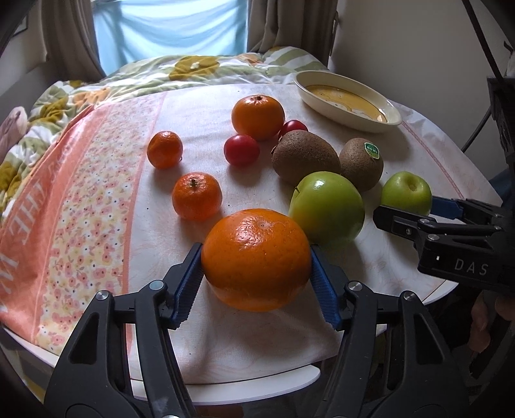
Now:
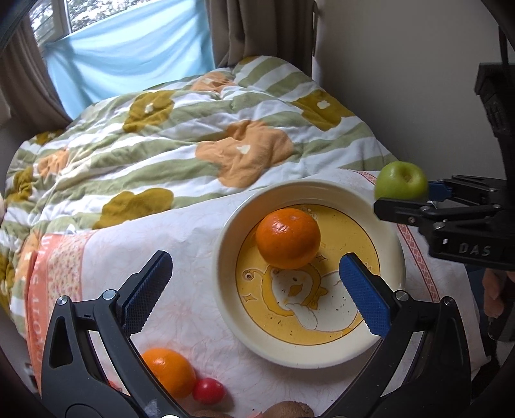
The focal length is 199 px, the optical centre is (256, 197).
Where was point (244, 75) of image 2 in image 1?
[273, 59]
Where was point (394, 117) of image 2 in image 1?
hidden
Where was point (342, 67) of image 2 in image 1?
[353, 65]
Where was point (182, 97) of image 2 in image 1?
[227, 60]
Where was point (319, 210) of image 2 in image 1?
[343, 91]
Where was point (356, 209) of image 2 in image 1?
[365, 93]
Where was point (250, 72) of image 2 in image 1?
[279, 57]
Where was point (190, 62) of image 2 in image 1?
[224, 45]
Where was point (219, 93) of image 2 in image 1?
[253, 67]
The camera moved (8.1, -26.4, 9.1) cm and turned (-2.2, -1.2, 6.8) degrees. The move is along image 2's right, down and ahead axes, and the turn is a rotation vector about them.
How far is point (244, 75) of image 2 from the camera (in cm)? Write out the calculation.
Match in image 1: (273, 59)
Lens distortion: too large to triangulate
Depth by eye ≈ 84.1 cm
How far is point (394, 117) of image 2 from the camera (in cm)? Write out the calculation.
Match in image 1: hidden, so can't triangulate
Depth by eye ≈ 64.6 cm
